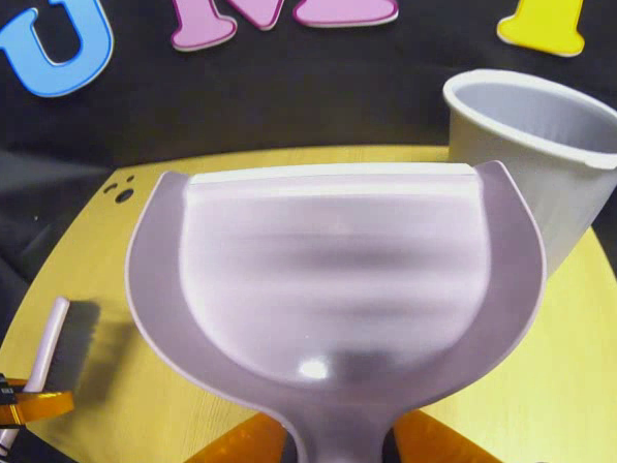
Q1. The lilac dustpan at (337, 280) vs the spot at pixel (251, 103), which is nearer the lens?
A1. Pretty sure it's the lilac dustpan at (337, 280).

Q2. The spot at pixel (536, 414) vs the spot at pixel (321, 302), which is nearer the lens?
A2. Pretty sure it's the spot at pixel (321, 302).

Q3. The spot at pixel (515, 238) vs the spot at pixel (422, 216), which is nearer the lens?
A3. Pretty sure it's the spot at pixel (515, 238).

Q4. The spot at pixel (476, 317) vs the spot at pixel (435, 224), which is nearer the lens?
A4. Pretty sure it's the spot at pixel (476, 317).

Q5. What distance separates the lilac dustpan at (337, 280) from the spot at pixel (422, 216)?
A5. Approximately 2.3 inches.

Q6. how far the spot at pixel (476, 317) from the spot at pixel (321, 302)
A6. About 3.0 inches, straight-line.

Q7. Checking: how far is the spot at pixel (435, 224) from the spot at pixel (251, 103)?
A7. 17.7 inches

